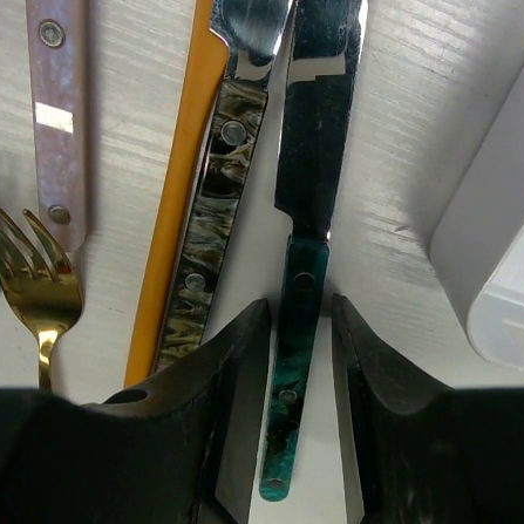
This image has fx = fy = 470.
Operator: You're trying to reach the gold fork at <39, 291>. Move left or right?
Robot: Left
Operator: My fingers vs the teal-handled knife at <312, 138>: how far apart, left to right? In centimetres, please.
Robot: 0.4 cm right
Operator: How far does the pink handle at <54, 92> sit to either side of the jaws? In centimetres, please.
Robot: 5.8 cm left
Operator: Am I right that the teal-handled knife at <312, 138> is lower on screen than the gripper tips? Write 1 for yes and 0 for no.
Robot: 0
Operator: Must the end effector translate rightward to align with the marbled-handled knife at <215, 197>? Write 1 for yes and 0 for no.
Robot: 0
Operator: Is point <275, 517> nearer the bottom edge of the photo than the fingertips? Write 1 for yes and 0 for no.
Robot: 1
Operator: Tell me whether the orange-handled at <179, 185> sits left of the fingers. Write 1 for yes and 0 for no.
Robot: 1
